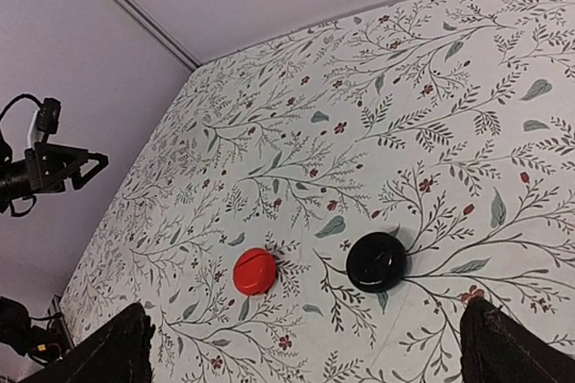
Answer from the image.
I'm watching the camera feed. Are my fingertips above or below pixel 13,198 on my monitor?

below

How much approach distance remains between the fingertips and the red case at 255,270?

about 18.4 centimeters

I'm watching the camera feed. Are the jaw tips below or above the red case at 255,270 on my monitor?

below

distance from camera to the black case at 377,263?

about 25.8 centimeters

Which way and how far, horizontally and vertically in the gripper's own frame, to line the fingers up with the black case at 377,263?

right by 5.7 centimeters; down by 10.7 centimeters

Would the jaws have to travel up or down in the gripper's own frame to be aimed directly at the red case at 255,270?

down

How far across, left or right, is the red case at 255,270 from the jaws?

left by 4.4 centimeters

